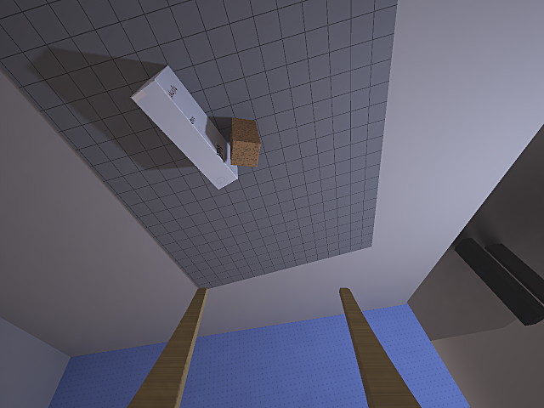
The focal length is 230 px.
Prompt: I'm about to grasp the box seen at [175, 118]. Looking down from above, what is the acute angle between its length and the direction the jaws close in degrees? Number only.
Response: 61

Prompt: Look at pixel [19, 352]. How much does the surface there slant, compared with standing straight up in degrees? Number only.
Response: 0

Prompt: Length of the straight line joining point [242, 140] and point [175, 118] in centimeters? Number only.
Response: 7

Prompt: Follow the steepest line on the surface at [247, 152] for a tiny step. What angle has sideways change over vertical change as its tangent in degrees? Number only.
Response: 90

